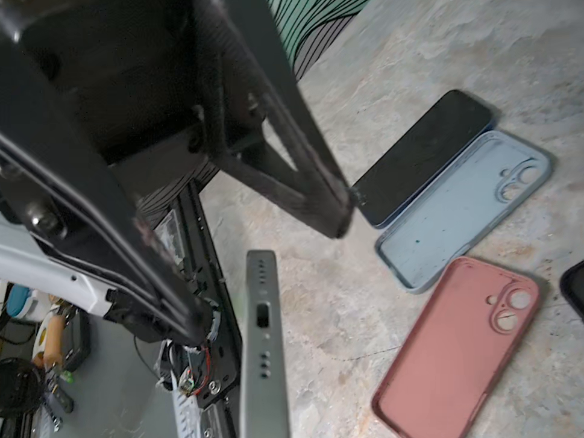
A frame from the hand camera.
From this vantage point, how far off is point [56, 149]? Answer in metres. Reply in plain English. About 0.091 m from the camera.
From this vantage point, how far off is point [92, 268]? Answer in metres. Reply in plain English. About 0.119 m from the camera.
From this vantage point, how far off is point [222, 433]? Answer in metres. Reply in plain English. About 0.424 m from the camera.
From this vantage point, how far off is point [478, 143]? Answer in metres. Reply in plain English. About 0.410 m from the camera.
